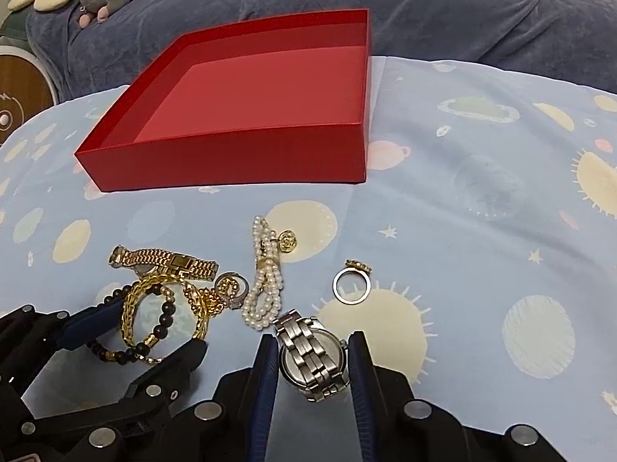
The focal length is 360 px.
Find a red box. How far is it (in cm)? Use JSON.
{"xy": [264, 100], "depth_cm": 32.4}
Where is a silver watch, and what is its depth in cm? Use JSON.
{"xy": [312, 354], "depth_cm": 11.9}
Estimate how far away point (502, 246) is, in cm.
19.5
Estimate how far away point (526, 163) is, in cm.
22.4
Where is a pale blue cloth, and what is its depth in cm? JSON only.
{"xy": [505, 302], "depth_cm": 17.5}
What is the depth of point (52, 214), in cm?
28.8
